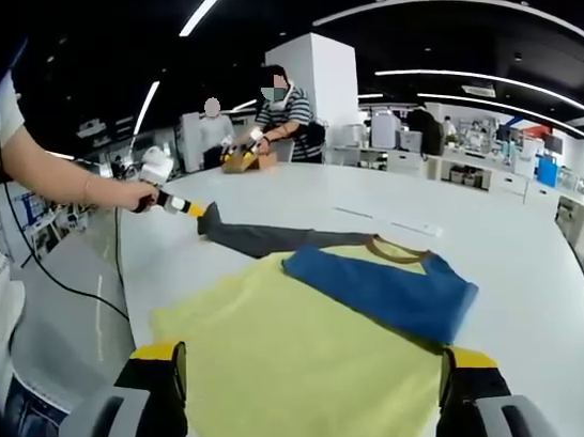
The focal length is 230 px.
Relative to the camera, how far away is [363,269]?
0.34m

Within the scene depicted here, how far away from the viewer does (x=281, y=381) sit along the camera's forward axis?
18.7cm

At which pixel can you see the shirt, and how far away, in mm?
(301, 360), 210 mm

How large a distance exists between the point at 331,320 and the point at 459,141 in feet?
18.35

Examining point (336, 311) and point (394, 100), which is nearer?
point (336, 311)

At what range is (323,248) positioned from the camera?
1.399 ft

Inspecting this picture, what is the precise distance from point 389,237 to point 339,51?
11.201 ft

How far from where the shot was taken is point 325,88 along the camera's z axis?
2.70 m

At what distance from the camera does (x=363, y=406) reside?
0.484ft

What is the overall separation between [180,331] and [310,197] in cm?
58.7

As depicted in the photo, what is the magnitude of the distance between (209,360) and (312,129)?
165.5 cm

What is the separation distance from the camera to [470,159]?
6.193ft

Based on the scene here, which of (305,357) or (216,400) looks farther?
(305,357)

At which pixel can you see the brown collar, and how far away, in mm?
(397, 248), 394 mm

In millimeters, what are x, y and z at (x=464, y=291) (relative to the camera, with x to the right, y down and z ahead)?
(254, 102, 250)

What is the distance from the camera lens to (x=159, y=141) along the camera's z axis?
13.522 feet

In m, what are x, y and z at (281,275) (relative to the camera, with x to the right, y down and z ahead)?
(-0.017, 0.093, 0.365)

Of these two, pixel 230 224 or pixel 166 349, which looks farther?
pixel 230 224

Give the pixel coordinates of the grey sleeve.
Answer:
(269, 240)

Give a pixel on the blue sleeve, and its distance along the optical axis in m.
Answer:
(386, 285), 0.300 m

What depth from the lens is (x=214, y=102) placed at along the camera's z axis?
2.30 meters
